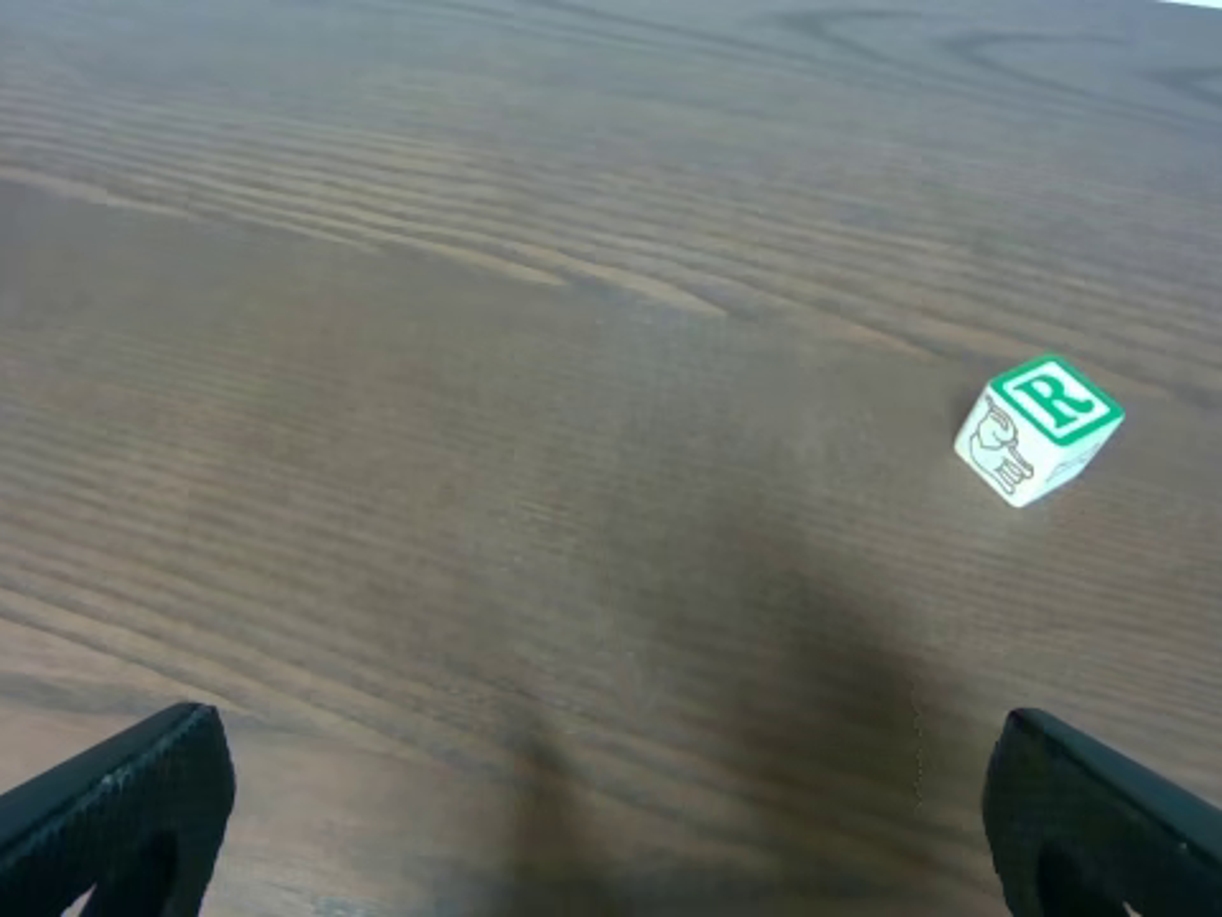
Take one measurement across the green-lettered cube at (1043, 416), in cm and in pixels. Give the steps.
Physical span ≈ 4.3 cm
Edges: (987, 483), (1081, 372)
Apparent span = sqrt((1081 - 987)^2 + (483 - 372)^2) = 145 px
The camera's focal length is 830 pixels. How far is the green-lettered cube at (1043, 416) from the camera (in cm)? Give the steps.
Distance = focal length * physical span / apparent span = 830 * 4.3 / 145 = 24.6 cm
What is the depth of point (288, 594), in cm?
23.1
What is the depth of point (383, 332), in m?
0.296
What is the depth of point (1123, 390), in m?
0.289
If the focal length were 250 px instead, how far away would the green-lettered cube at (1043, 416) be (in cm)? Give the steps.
Distance = focal length * physical span / apparent span = 250 * 4.3 / 145 = 7.4 cm
